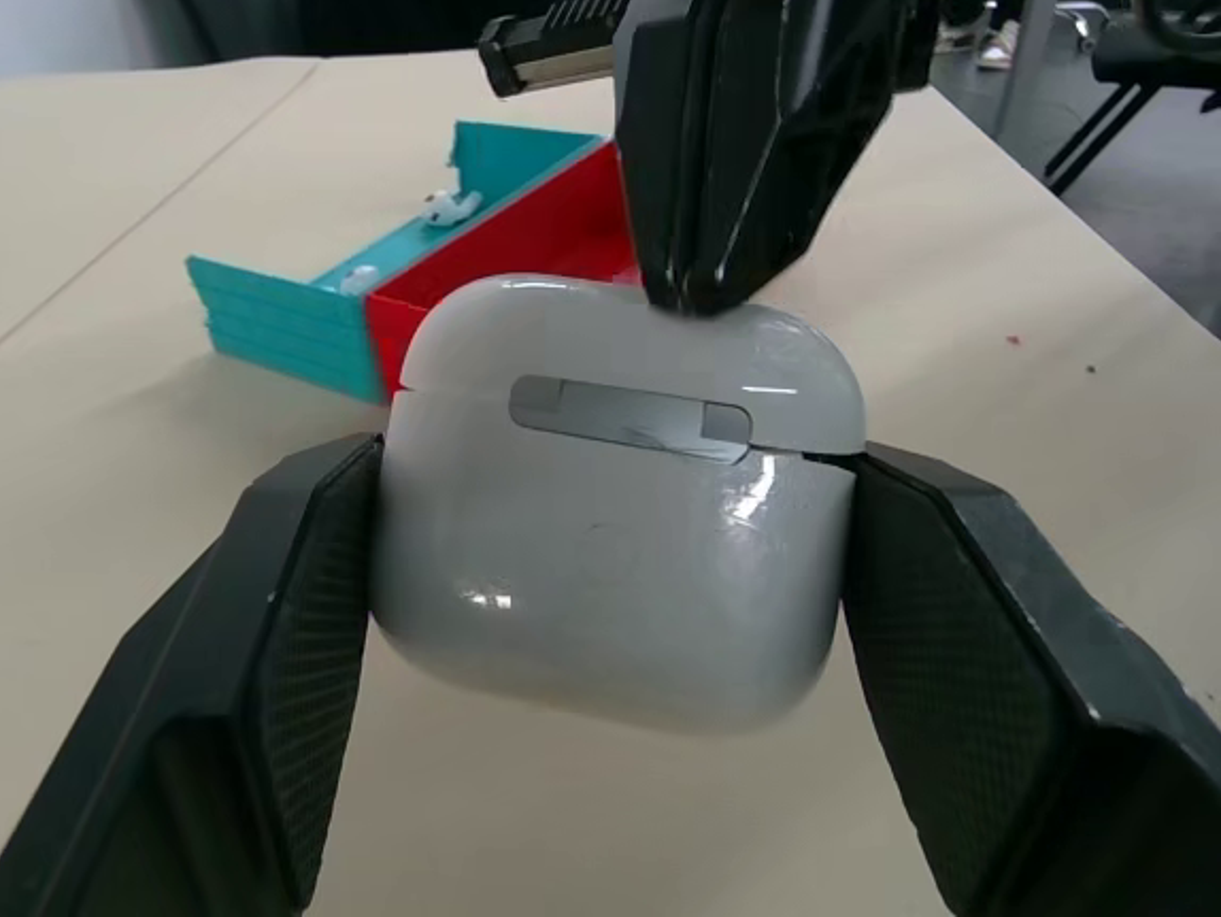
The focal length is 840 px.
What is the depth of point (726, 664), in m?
0.08
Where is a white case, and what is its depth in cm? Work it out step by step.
Location: (622, 505)
Edges: (383, 463), (842, 539)
Apparent size = √((842 − 383)² + (539 − 463)²) = 465 px
True size ≈ 5.0 cm
Distance from the camera = focal length × true size ÷ apparent size = 840 × 5.0 ÷ 465 = 9.0 cm
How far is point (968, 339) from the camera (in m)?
0.29
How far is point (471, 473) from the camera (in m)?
0.09
